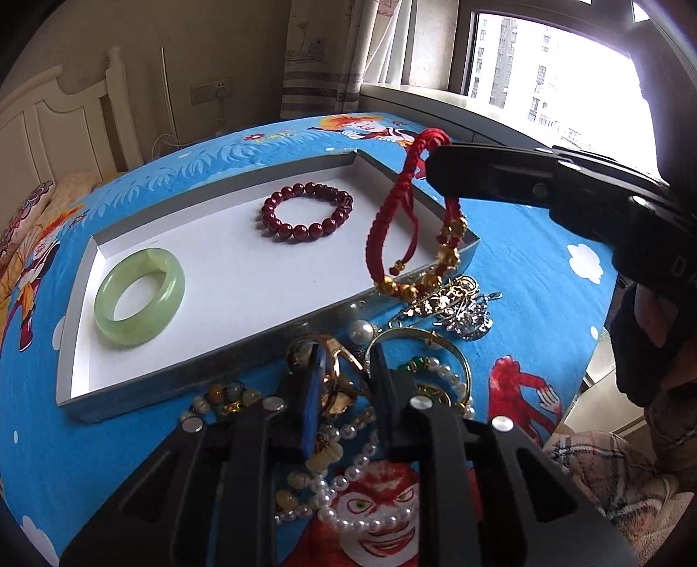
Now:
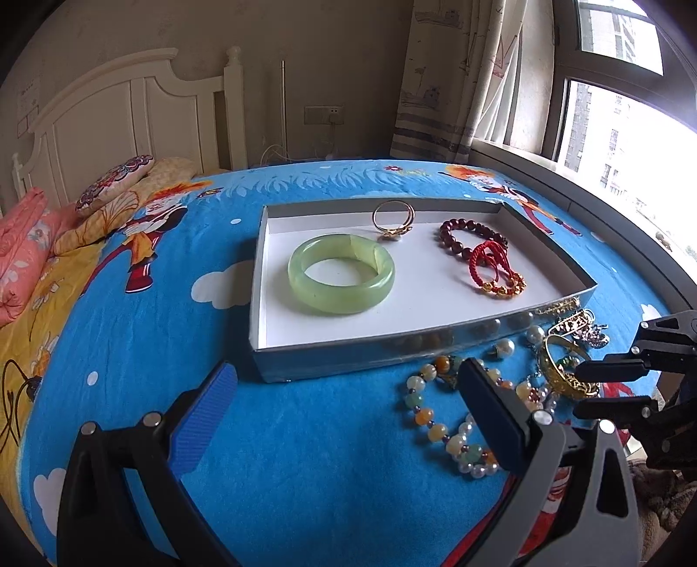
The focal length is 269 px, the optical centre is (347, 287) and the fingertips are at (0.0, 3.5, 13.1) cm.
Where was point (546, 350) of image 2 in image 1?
[380, 351]
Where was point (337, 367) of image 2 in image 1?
[136, 402]
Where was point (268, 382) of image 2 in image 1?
[92, 423]
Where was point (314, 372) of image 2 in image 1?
[120, 409]
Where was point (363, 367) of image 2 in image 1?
[160, 399]
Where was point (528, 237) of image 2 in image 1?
[388, 188]
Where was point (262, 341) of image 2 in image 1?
[75, 389]
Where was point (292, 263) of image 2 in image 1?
[96, 300]
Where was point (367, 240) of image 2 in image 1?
[163, 250]
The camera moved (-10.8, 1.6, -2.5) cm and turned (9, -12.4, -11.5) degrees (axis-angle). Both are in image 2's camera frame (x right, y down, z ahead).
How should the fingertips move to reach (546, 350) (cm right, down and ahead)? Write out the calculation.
Match in image 1: (380, 351)
Lens distortion: too large to triangulate
Depth by eye ≈ 14.5 cm
Right of the camera ≈ 13.8 cm
Down from the camera ≈ 4.3 cm
From the fingertips = (right, down, depth) − fingertips = (13.8, 4.3, 14.5) − (0.0, 3.5, 13.1) = (13.8, 0.8, 1.4) cm
Would the fingertips close on that exact spot? no
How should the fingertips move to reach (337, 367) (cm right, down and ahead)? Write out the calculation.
Match in image 1: (136, 402)
Lens distortion: too large to triangulate
Depth by eye ≈ 13.9 cm
Right of the camera ≈ -0.5 cm
Down from the camera ≈ 4.3 cm
From the fingertips = (right, down, depth) − fingertips = (-0.5, 4.3, 13.9) − (0.0, 3.5, 13.1) = (-0.5, 0.8, 0.8) cm
Would the fingertips close on that exact spot? maybe
